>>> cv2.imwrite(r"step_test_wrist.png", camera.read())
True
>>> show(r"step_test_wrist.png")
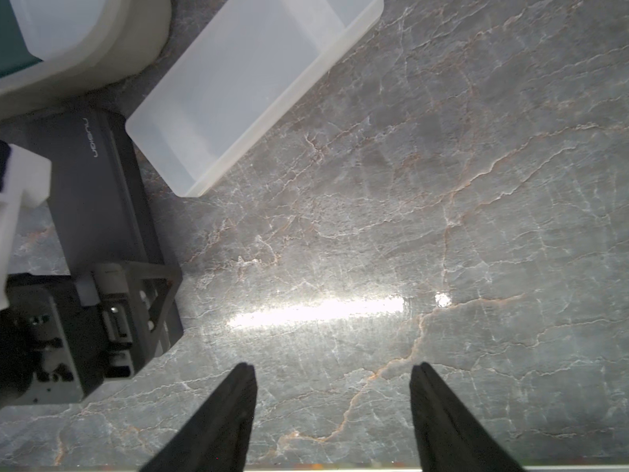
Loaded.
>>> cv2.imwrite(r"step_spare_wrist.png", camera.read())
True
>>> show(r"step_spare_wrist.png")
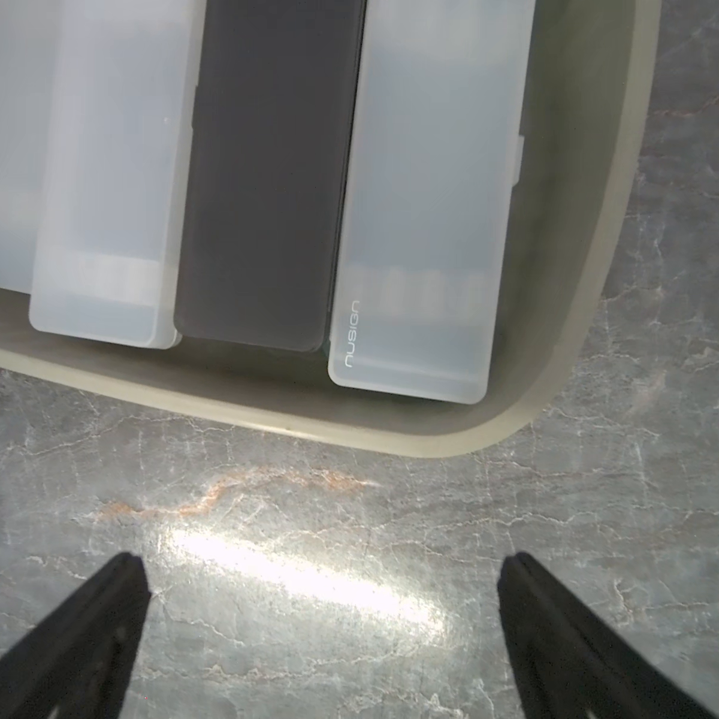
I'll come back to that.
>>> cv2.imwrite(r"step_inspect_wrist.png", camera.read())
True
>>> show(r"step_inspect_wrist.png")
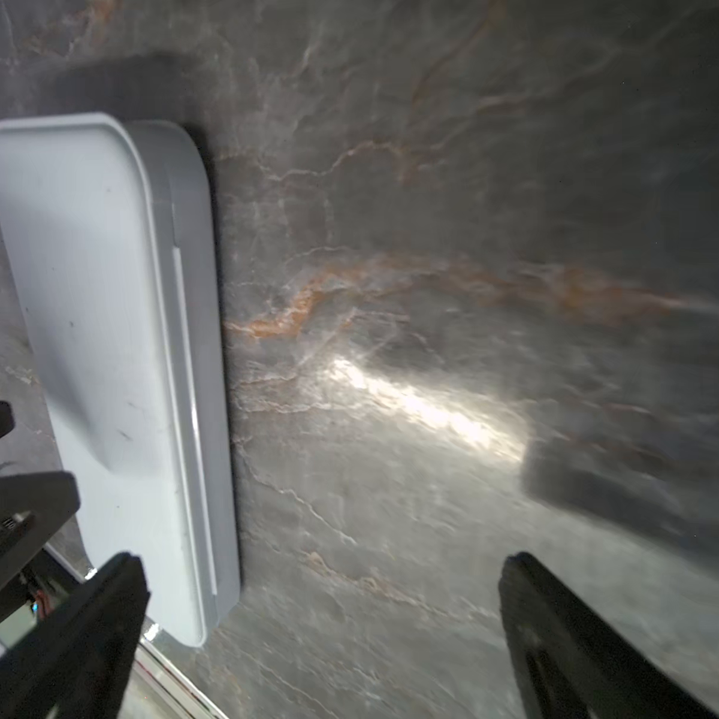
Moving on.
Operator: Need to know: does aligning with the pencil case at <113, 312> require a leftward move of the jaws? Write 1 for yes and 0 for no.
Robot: 1
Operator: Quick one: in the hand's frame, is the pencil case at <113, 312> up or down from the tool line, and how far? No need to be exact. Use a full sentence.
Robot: In the wrist view, the vertical jog that puts the tool tip in line with the pencil case at <113, 312> is 4 centimeters up.
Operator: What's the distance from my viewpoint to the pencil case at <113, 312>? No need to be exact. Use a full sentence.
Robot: By my estimate, the pencil case at <113, 312> is 13 centimeters from the camera.
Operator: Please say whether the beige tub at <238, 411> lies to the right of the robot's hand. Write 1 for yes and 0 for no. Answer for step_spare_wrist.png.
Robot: 0
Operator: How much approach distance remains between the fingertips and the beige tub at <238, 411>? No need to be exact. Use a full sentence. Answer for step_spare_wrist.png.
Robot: For the fingertips to be even with the beige tub at <238, 411>, the arm must advance 8 centimeters.
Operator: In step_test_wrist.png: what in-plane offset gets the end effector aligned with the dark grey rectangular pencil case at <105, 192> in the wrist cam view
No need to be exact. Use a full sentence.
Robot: Centering the claw on the dark grey rectangular pencil case at <105, 192> means moving it 17 centimeters to the left and 2 centimeters up.
